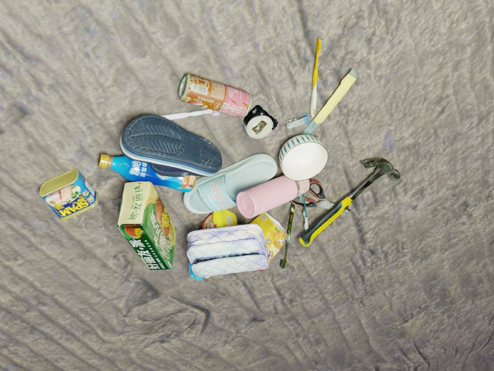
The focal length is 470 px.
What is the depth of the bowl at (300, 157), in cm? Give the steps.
Edges: (278, 157), (328, 157)
Physical span across the line of sight: about 11.9 cm
Span in the image = 328 - 278 = 50 px
Depth = focal length * physical span / span in the image = 470 * 11.9 / 50 = 111.9 cm
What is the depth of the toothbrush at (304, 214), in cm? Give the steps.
Edges: (301, 194), (307, 229)
Physical span across the line of sight: about 9.7 cm
Span in the image = sqrt((307 - 301)^2 + (229 - 194)^2) = 36 px
Depth = focal length * physical span / span in the image = 470 * 9.7 / 36 = 126.6 cm
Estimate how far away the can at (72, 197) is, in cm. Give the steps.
Edges: (48, 205), (91, 186)
Physical span across the line of sight: about 10.8 cm
Span in the image = sqrt((91 - 48)^2 + (205 - 186)^2) = 47 px
Depth = focal length * physical span / span in the image = 470 * 10.8 / 47 = 108.0 cm
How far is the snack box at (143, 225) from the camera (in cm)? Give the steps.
Edges: (125, 183), (169, 269)
Physical span across the line of sight: about 22.7 cm
Span in the image = sqrt((169 - 125)^2 + (269 - 183)^2) = 97 px
Depth = focal length * physical span / span in the image = 470 * 22.7 / 97 = 110.0 cm
